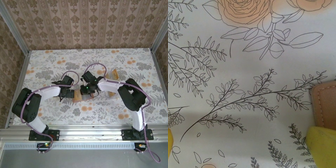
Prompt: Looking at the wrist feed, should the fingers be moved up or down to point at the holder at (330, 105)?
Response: up

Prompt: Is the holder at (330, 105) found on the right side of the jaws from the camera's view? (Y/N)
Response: Y

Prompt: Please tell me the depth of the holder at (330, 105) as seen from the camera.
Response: about 85 millimetres

